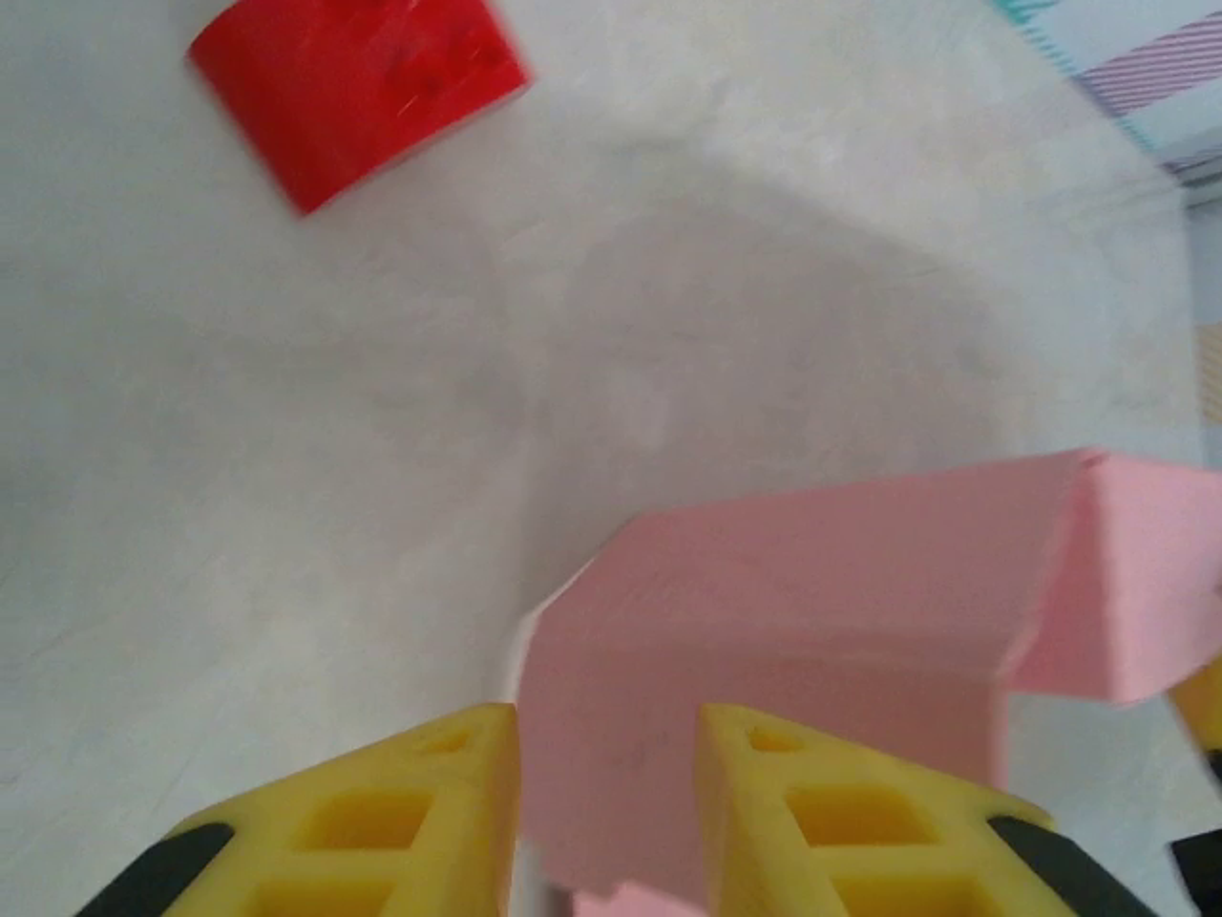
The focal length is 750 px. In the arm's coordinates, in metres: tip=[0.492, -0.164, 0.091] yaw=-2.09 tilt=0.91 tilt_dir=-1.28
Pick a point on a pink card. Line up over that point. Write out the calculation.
Pink card: at (875, 612)
Where the gripper would land: (375, 690)
Error right in the picture ≈ 0.034 m
Error up in the picture ≈ 0.015 m
Picture right, in the arm's axes = (cos(yaw), sin(yaw)) = (cos(-2.09), sin(-2.09)) = (-0.496, -0.868)
Picture up, in the arm's axes = (-sin(yaw), cos(yaw)) = (0.868, -0.496)
Move = error right · picture right + error up · picture up = 0.034 · (-0.496, -0.868) + 0.015 · (0.868, -0.496) = (-0.004, -0.037) m
New position = tip + move = (0.492, -0.164) + (-0.004, -0.037) = (0.488, -0.201) m
Length of the move = √((-0.004)² + (-0.037)²) = 0.037 m
Lined up before moving (within 0.02 m)? 0.037 ≥ 0.02, so no
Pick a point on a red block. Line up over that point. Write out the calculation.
Red block: at (337, 85)
Where the gripper would land: (375, 690)
Error right in the picture ≈ -0.021 m
Error up in the picture ≈ 0.104 m
Picture right, in the arm's axes = (cos(yaw), sin(yaw)) = (cos(-2.09), sin(-2.09)) = (-0.496, -0.868)
Picture up, in the arm's axes = (-sin(yaw), cos(yaw)) = (0.868, -0.496)
Move = error right · picture right + error up · picture up = -0.021 · (-0.496, -0.868) + 0.104 · (0.868, -0.496) = (0.101, -0.033) m
New position = tip + move = (0.492, -0.164) + (0.101, -0.033) = (0.593, -0.197) m
Length of the move = √(0.101² + (-0.033)²) = 0.106 m
Lined up before moving (within 0.02 m)? 0.106 ≥ 0.02, so no
